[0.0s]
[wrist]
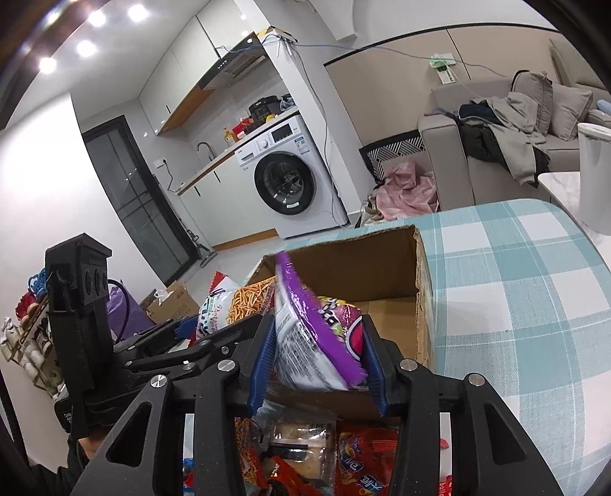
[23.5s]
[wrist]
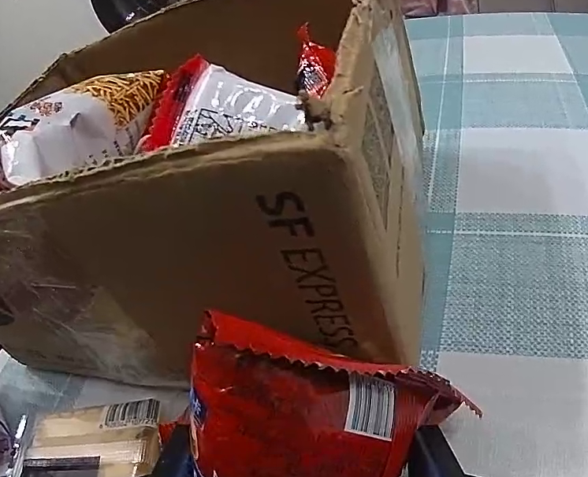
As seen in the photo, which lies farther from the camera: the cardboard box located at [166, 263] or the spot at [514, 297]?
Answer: the spot at [514, 297]
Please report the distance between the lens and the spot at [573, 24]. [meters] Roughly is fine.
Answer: about 0.3 metres
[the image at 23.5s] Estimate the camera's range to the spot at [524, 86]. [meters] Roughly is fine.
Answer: about 0.3 metres
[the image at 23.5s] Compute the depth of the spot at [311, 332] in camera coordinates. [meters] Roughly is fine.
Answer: about 0.1 metres
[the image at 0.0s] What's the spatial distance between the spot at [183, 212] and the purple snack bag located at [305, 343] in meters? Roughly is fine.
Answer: about 2.8 metres
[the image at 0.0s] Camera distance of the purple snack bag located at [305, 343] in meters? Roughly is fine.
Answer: about 0.1 metres
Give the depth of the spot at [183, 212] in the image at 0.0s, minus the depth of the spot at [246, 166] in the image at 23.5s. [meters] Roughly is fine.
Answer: 2.3 metres
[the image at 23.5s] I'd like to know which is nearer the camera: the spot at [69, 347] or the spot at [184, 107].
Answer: the spot at [184, 107]
